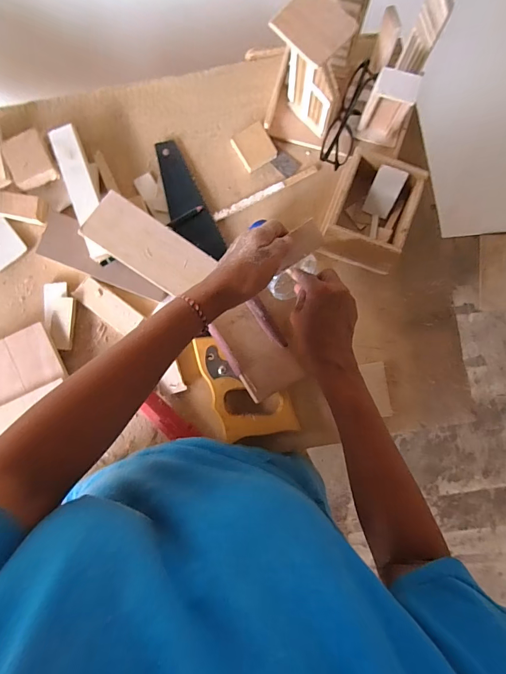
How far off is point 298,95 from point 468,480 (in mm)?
1220

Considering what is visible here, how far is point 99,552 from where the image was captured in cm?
20.0

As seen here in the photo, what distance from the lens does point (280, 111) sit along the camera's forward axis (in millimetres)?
481

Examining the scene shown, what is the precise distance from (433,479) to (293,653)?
117.9cm

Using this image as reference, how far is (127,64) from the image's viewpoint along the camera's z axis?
0.786m

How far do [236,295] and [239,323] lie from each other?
0.111 meters

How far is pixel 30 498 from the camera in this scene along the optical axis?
241 mm

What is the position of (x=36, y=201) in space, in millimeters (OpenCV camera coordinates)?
(-279, -175, 459)

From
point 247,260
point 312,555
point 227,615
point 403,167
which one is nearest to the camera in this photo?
point 227,615

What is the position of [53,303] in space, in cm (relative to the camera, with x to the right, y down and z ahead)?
(-26.0, -4.4, 46.3)

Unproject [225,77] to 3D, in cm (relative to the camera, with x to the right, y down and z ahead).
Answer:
(-3.8, -35.4, 48.5)

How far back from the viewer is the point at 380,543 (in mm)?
325

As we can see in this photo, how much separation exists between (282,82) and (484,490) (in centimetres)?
129.0

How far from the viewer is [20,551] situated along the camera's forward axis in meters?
0.203

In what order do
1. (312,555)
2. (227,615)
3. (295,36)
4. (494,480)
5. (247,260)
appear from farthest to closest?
(494,480) > (295,36) > (247,260) > (312,555) > (227,615)

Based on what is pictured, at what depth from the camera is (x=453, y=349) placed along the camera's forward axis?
44.0cm

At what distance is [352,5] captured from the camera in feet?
1.278

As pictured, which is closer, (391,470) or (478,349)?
(391,470)

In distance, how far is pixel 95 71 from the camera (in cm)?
78.0

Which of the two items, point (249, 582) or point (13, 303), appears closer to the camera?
point (249, 582)

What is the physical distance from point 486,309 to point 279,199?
3.443 ft

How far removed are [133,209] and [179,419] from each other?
0.270 meters

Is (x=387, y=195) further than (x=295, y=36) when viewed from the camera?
Yes
